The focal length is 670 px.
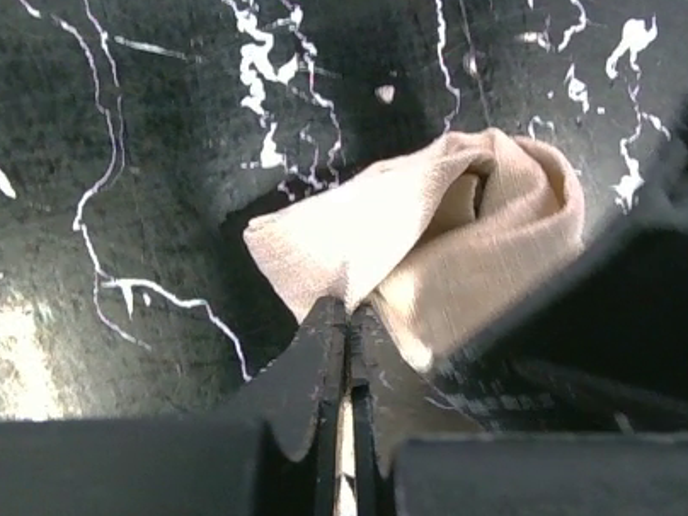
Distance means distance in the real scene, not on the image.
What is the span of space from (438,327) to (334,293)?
0.025 m

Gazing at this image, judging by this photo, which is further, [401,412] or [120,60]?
[120,60]

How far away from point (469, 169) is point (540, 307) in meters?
0.048

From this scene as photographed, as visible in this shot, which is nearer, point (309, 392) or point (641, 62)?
point (309, 392)

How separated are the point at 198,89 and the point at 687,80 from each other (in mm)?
151

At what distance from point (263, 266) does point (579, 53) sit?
0.390 ft

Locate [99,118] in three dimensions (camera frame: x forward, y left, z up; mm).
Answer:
(169, 62, 36)

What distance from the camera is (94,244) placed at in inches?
6.74

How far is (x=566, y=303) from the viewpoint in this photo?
0.366 ft

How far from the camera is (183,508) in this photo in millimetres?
45

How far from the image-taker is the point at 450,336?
150mm

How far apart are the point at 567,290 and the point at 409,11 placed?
4.22 inches

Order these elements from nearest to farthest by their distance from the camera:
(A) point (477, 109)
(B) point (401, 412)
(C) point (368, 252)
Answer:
(B) point (401, 412) < (C) point (368, 252) < (A) point (477, 109)

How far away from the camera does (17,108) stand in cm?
16.5

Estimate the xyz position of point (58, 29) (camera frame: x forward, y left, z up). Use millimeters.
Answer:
(165, 71, 57)

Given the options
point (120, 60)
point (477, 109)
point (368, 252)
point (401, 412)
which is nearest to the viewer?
point (401, 412)

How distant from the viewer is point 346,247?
14.3 cm

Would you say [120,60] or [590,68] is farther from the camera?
[590,68]

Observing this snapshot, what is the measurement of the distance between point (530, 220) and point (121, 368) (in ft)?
0.361

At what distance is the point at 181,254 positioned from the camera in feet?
0.578

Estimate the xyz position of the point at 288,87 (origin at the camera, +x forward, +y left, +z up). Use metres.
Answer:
(0.179, 0.015, 0.046)

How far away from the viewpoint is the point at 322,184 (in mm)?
183

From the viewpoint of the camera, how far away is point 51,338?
171 millimetres
